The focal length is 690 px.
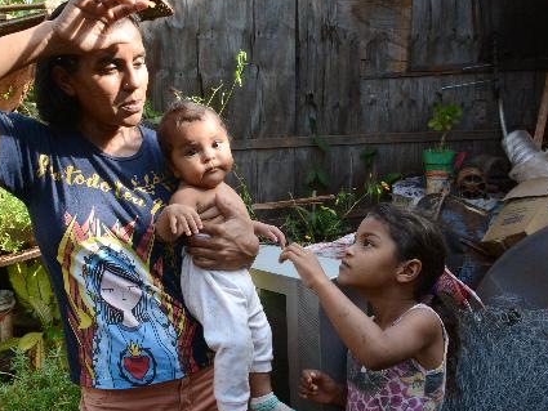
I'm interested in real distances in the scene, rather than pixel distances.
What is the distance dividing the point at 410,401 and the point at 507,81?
5038mm

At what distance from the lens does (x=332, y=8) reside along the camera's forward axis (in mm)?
5821

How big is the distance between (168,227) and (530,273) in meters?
1.63

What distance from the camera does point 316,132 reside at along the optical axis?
6004mm

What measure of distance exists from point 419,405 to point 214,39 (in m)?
4.17

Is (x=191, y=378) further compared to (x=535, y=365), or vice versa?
(x=535, y=365)

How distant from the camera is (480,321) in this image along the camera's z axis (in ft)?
8.51

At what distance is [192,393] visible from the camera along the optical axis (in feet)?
5.77

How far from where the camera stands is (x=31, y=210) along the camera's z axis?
5.47 ft

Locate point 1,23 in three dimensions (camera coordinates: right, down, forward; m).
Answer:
(-1.08, -0.72, 2.72)

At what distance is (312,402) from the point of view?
2359mm

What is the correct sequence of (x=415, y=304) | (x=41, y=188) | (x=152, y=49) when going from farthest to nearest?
(x=152, y=49) → (x=415, y=304) → (x=41, y=188)

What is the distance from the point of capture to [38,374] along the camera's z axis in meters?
3.23

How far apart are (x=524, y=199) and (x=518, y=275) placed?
194 centimetres

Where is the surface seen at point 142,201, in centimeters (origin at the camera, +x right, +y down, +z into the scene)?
(-33, -1, 172)

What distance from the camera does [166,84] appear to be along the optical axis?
5564 mm

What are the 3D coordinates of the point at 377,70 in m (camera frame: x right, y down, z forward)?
(0.89, -1.18, 6.05)

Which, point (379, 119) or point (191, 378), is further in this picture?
point (379, 119)

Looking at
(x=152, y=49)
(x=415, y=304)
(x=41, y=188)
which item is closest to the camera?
(x=41, y=188)

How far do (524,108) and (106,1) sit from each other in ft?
18.7

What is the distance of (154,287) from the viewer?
1.69 m

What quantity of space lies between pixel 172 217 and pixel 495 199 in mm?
4363
